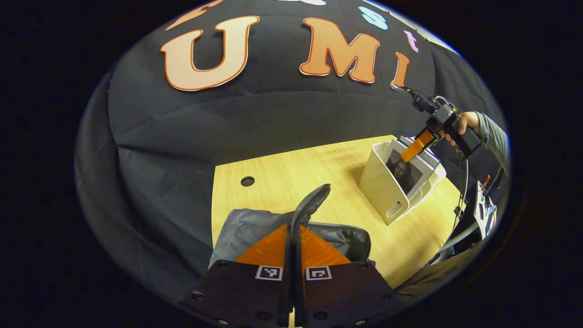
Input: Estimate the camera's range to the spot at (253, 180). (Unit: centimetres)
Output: 56.6cm.
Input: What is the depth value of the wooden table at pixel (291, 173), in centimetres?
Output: 59.5cm.
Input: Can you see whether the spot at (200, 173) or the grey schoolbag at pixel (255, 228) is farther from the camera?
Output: The spot at (200, 173).
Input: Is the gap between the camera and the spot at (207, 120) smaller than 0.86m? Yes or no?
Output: Yes.
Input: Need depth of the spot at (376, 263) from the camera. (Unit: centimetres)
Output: 28.5cm.
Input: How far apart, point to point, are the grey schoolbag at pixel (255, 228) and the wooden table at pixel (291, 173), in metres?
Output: 0.301m.
